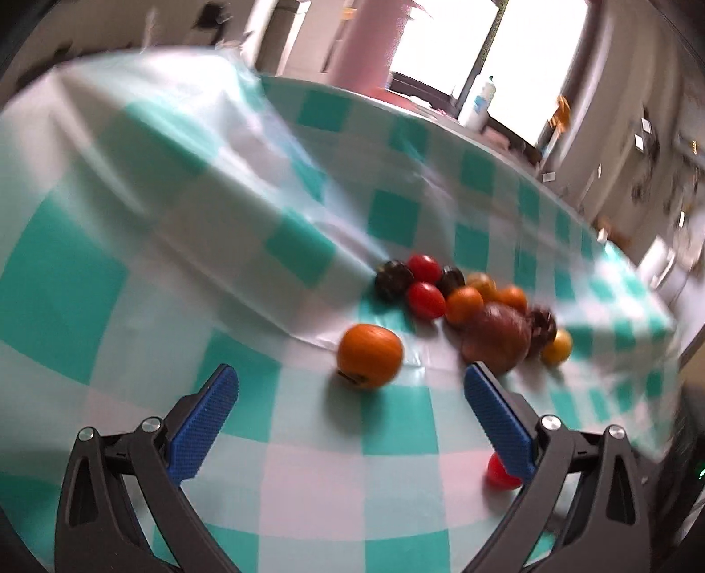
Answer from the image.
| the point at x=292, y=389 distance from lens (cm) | 16.7 |
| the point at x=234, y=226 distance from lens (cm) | 13.8 |
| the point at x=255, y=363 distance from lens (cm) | 15.9 |
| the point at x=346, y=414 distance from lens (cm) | 16.6 |
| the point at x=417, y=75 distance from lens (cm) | 82.0 |
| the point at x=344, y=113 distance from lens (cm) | 28.5 |
